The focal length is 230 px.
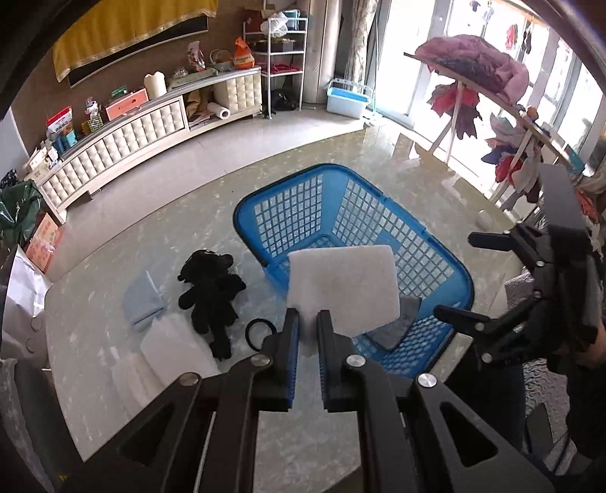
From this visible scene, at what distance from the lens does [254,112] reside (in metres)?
1.44

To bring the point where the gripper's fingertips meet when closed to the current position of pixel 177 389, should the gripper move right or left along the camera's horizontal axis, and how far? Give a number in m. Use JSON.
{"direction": "left", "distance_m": 0.040}

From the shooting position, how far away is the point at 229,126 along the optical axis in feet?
4.57

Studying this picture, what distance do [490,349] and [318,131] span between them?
1585 mm

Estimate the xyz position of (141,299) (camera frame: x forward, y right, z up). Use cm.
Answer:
(29.7, -26.0, -7.1)

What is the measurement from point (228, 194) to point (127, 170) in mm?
1270

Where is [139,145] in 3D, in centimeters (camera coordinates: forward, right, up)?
(102.0, -100.4, 66.3)

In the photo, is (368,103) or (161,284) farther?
(368,103)

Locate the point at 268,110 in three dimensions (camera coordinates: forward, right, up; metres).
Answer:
(1.437, -0.262, 1.049)

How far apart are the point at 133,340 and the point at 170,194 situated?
3.160 feet

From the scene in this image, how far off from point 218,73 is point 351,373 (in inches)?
64.93

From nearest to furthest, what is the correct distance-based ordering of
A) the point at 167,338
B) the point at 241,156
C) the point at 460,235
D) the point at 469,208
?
the point at 167,338 → the point at 460,235 → the point at 469,208 → the point at 241,156

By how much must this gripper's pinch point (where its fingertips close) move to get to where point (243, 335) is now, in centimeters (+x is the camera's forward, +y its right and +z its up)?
(16.6, -8.3, -7.6)

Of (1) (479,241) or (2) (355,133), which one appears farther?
(2) (355,133)

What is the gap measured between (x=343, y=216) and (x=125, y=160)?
1418 millimetres

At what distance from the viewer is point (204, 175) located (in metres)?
1.10

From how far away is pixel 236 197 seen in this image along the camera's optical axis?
43.7cm

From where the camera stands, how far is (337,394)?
6.3cm

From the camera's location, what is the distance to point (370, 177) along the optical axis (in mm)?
496

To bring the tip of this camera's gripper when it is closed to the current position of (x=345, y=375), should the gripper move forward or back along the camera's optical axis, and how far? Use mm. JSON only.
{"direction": "back", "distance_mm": 60}

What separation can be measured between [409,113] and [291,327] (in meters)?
2.06

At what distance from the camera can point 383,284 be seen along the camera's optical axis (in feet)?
0.43

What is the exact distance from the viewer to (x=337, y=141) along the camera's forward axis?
1.896ft

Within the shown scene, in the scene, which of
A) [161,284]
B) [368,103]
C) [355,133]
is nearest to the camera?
[161,284]

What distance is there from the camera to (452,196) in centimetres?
49.9

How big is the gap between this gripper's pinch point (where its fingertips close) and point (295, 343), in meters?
0.04

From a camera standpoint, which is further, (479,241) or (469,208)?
(469,208)
